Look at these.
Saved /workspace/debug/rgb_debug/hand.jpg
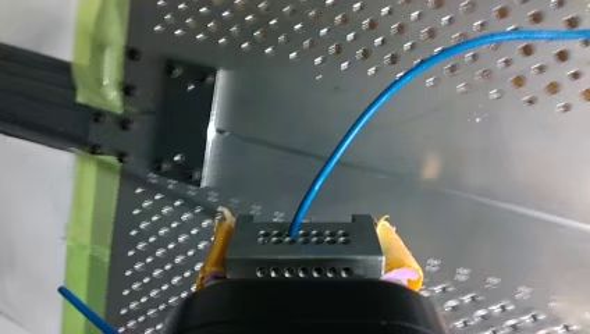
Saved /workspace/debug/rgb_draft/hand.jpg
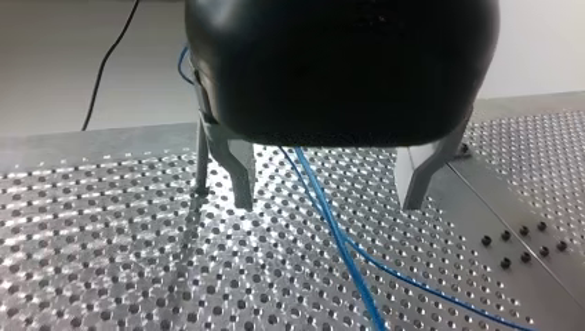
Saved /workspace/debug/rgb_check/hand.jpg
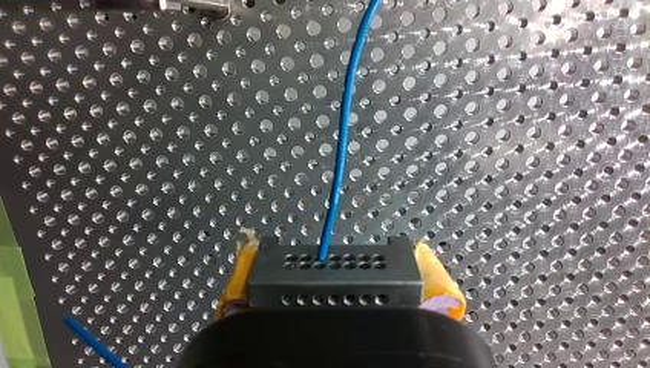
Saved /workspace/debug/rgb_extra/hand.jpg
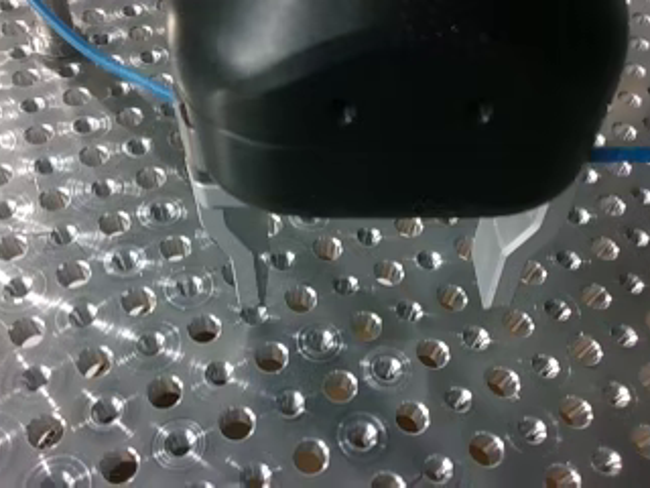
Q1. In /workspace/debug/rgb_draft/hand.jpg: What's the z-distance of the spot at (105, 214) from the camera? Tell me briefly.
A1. It's roughly 0.385 m from the lens.

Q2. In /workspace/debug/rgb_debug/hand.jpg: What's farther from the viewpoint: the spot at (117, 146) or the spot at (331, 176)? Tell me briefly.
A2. The spot at (117, 146) lies farther out.

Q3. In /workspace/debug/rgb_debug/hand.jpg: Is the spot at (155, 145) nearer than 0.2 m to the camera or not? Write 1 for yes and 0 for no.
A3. 0

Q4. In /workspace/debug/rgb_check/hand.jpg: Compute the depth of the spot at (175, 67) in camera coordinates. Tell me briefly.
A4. I'd say 0.313 m.

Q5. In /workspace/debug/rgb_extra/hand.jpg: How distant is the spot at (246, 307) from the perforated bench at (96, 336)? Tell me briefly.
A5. Somewhere around 0.040 m.

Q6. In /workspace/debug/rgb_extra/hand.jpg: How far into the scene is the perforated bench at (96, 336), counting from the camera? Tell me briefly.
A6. Close to 0.164 m.

